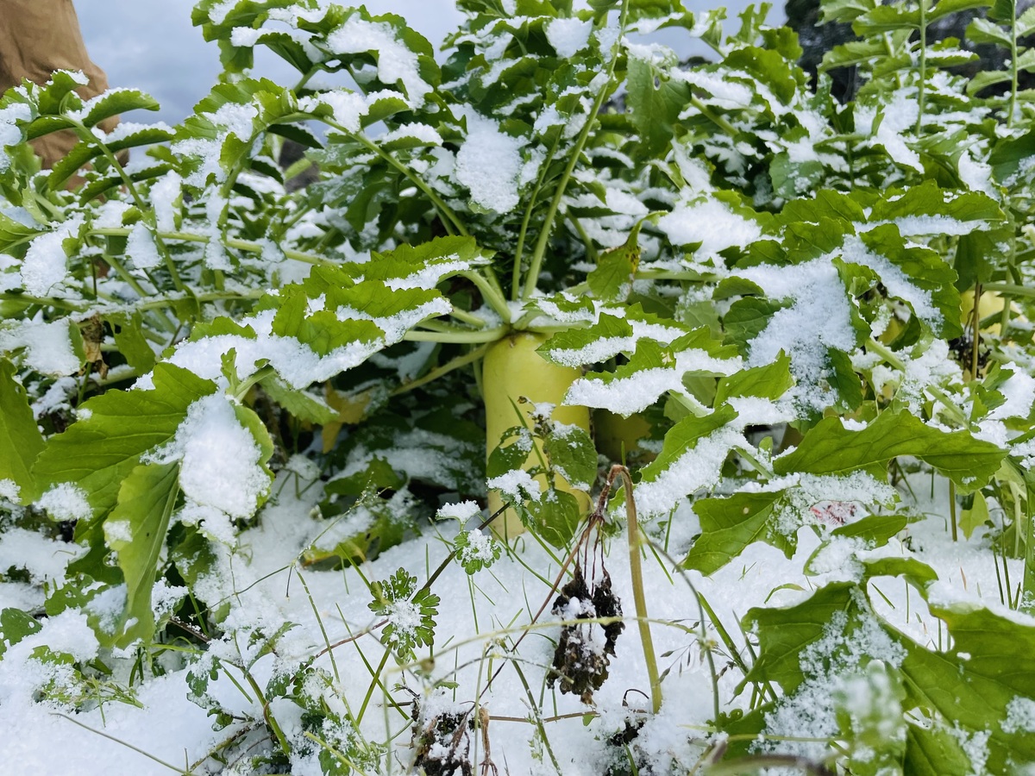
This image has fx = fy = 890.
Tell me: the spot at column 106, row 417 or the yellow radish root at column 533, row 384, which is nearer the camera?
the spot at column 106, row 417
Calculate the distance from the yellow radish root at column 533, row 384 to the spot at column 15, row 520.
520 mm
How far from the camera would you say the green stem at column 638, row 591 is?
500 mm
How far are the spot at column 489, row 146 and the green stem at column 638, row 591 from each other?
415 mm
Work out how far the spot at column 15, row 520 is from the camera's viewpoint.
859 mm
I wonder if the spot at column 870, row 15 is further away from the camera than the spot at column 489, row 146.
yes
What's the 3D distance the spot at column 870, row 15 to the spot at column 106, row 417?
820 mm
